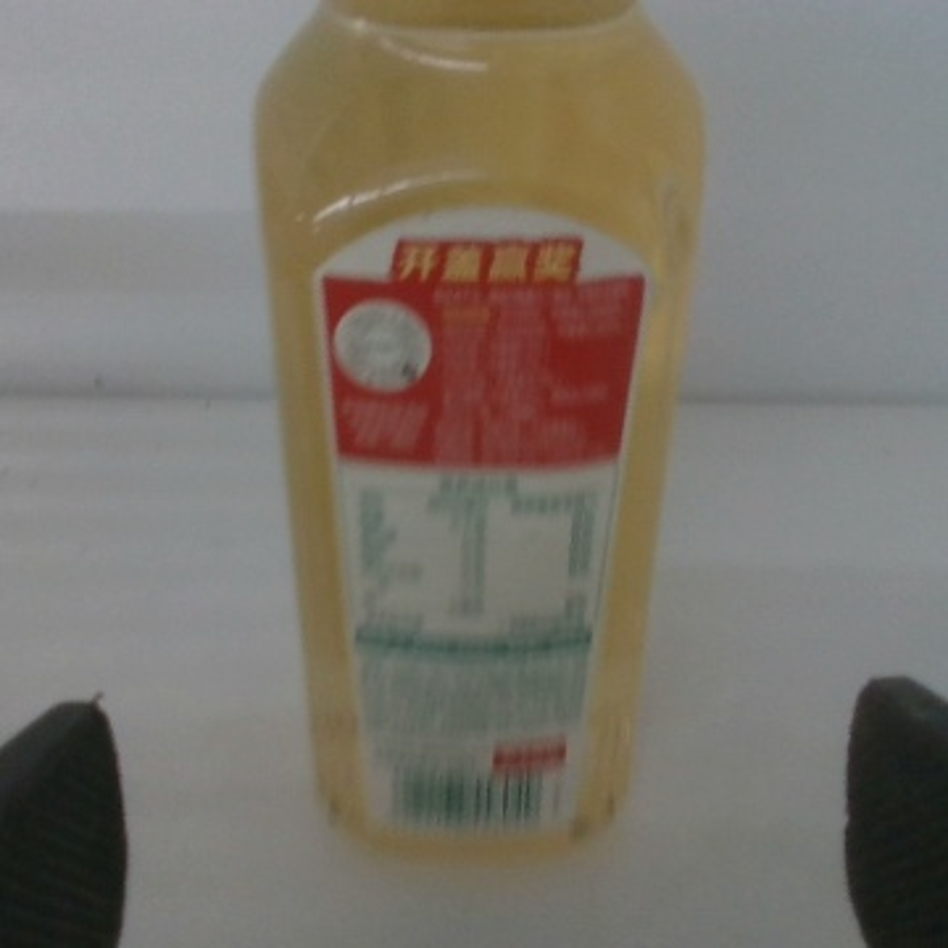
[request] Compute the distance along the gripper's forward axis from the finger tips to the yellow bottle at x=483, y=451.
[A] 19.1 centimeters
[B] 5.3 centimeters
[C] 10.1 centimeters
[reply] B
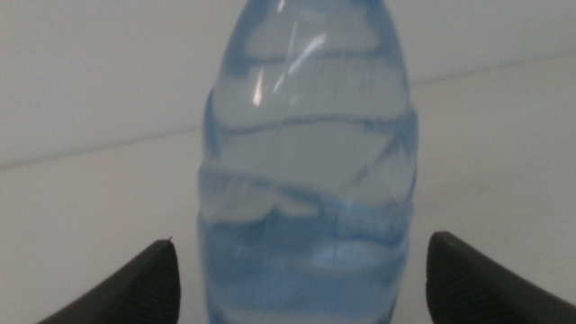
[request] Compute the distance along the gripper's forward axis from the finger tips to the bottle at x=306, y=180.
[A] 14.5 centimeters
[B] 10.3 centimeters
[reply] A
